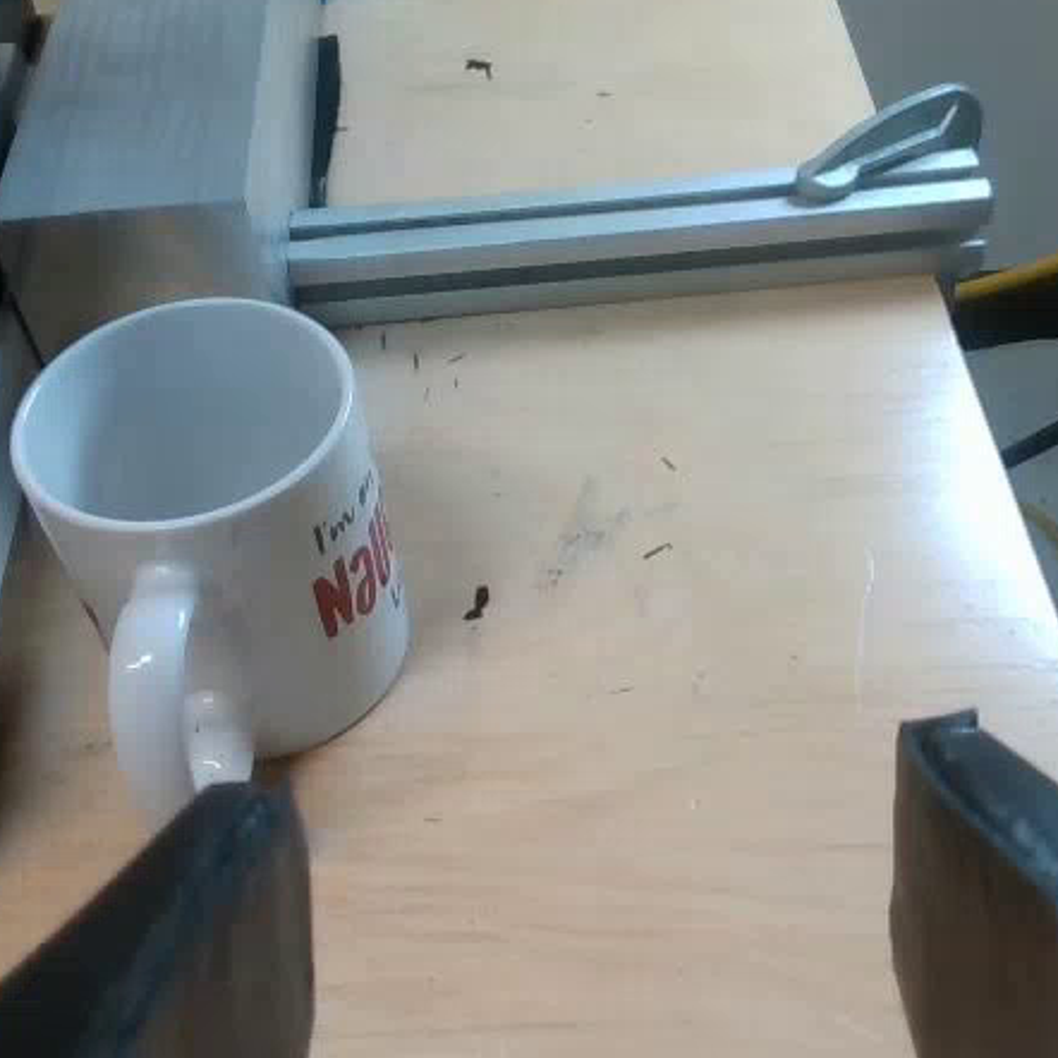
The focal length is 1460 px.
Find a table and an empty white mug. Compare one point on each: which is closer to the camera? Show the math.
Table: pixel (683, 647), depth ≈ 41.3 cm
Empty white mug: pixel (228, 527), depth ≈ 32.8 cm
Compare the depths: 32.8 < 41.3
Closer: empty white mug
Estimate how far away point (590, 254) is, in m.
0.499
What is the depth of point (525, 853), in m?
0.371
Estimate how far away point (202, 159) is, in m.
0.452
